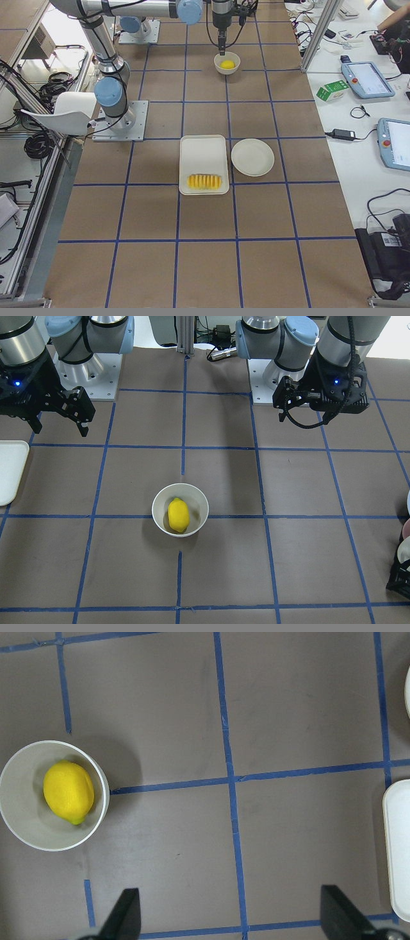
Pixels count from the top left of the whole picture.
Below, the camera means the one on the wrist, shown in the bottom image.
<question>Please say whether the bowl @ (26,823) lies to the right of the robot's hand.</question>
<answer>nope</answer>
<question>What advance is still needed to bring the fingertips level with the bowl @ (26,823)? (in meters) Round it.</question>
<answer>About 0.27 m along the axis.</answer>
